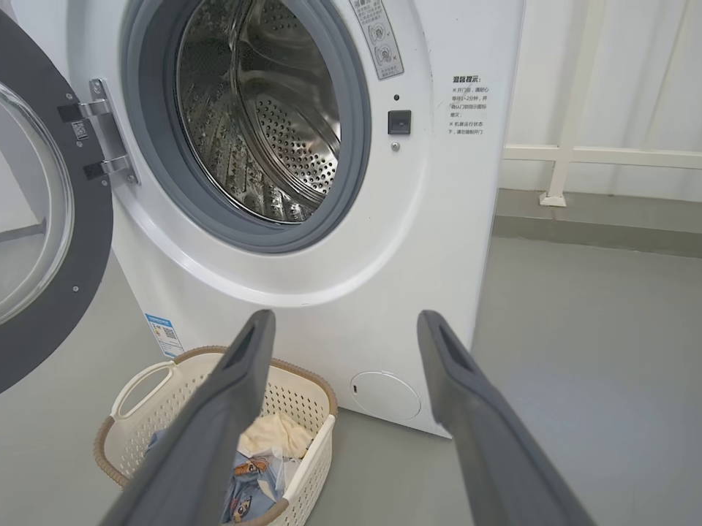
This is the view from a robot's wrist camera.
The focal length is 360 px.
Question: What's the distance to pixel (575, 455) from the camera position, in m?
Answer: 0.509 meters from the camera.

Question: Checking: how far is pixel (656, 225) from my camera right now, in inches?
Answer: 36.7 inches from the camera.

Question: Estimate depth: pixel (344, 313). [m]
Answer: 0.462 meters.

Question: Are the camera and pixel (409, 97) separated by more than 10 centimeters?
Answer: Yes

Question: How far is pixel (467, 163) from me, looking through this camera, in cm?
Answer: Pixel (467, 163) sits about 31.1 centimeters away.

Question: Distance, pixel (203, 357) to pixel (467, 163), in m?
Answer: Around 0.475 meters.

